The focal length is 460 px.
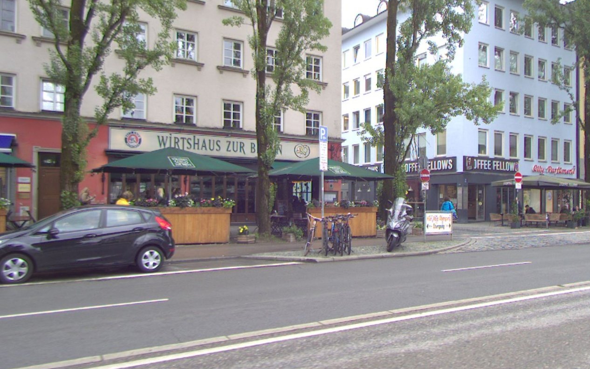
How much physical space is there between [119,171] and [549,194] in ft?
103

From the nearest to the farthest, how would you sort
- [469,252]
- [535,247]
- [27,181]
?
1. [469,252]
2. [535,247]
3. [27,181]

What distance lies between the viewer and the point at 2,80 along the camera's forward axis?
1913 cm

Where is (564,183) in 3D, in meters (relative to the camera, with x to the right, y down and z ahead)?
(16.81, -0.05, 27.91)

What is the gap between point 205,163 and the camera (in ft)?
51.0

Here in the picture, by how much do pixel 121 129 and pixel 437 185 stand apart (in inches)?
866

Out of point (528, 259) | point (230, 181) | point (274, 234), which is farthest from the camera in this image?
point (230, 181)

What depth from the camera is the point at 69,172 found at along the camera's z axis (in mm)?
14155

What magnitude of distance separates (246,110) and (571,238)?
15.6 meters

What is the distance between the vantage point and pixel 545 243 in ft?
50.5

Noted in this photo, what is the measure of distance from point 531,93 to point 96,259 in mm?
34117

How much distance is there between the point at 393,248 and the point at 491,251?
285 centimetres

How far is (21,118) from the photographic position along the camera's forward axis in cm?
1890

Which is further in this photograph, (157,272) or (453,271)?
(157,272)

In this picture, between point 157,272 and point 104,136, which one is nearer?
point 157,272

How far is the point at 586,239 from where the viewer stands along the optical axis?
1673 cm

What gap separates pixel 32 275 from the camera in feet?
30.5

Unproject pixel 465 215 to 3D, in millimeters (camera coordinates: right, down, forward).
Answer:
(12323, 2155, 32596)

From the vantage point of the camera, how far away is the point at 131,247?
9962 mm

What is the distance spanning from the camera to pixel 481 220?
95.4 ft

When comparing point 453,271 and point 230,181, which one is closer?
point 453,271

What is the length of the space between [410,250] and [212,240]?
657 centimetres

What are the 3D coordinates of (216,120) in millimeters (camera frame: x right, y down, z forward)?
(-3796, -3010, 22699)
